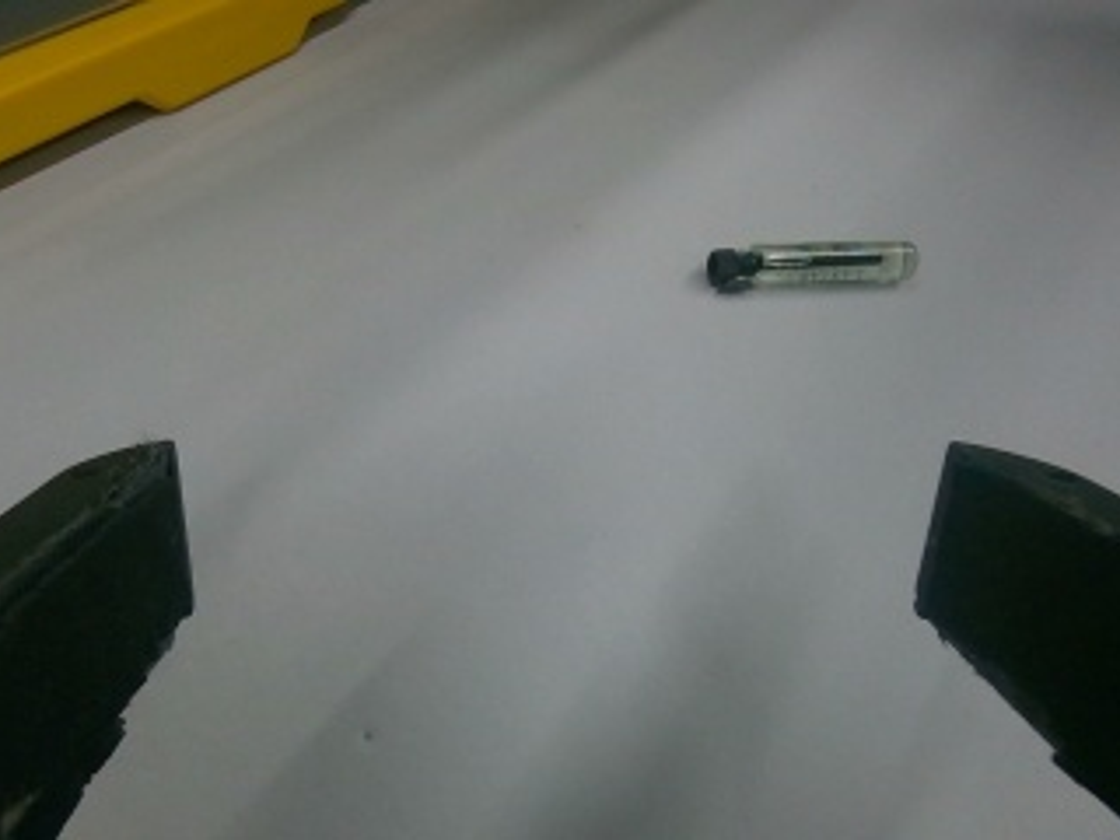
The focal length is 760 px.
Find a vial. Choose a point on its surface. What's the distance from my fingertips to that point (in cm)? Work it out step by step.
Where the fingertips would meet: pixel (551, 470), depth ~ 11.4 cm
Vial: pixel (813, 264), depth ~ 18.5 cm
Ahead = object depth - fingertip depth = 18.5 - 11.4 = 7.1 cm
Right of the fingertips ~ 7.0 cm
Down from the fingertips ~ -4.6 cm
Distance = sqrt(ahead**2 + right**2 + down**2) = sqrt(7.1**2 + 7.0**2 + (-4.6)**2) = 11.0 cm
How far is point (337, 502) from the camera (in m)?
0.150
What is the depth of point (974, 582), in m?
0.082
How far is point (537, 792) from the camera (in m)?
0.121
